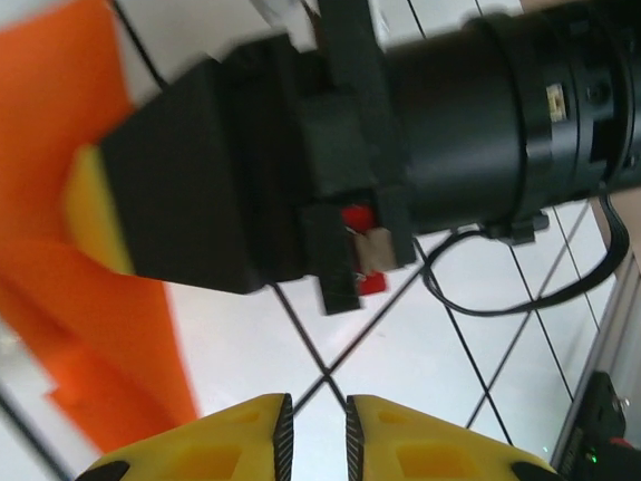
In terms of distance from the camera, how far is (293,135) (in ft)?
0.358

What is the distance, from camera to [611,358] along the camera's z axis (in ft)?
1.467

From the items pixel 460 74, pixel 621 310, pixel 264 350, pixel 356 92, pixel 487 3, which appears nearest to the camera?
pixel 356 92

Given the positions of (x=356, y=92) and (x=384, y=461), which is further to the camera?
(x=356, y=92)

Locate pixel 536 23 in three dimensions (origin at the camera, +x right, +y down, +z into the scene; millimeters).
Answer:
(52, -52, 107)

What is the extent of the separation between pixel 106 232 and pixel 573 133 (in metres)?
0.119

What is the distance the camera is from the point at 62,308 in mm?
135

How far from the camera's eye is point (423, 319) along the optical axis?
25.5 centimetres

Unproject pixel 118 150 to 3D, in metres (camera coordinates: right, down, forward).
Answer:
(-0.051, -0.023, 0.110)

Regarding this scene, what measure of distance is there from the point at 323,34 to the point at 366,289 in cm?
5.2

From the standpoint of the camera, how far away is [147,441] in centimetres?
6.9

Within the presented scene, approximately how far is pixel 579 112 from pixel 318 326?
13.6 centimetres

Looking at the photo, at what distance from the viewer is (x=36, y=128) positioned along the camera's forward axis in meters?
0.139

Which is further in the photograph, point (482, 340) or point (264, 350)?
point (482, 340)

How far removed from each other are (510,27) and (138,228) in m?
0.105

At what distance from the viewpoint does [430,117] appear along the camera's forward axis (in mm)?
105

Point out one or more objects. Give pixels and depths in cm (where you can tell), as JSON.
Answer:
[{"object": "paper", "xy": [37, 151], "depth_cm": 13.8}, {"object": "cable", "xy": [596, 279]}]

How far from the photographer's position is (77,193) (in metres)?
0.122
